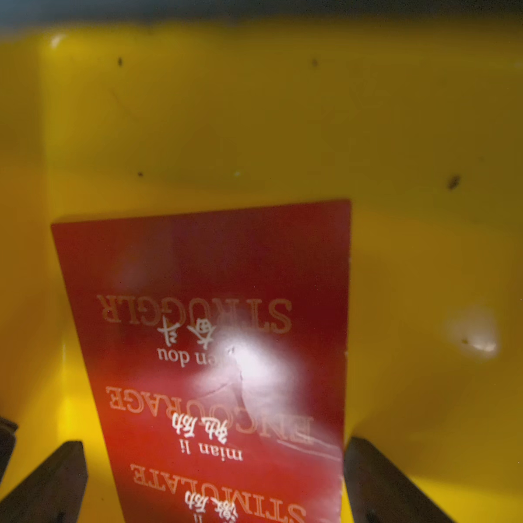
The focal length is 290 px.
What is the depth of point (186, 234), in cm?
8.2
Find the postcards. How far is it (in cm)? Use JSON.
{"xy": [203, 279], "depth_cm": 8.4}
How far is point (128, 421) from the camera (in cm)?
10.4
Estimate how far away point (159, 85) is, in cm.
7.6
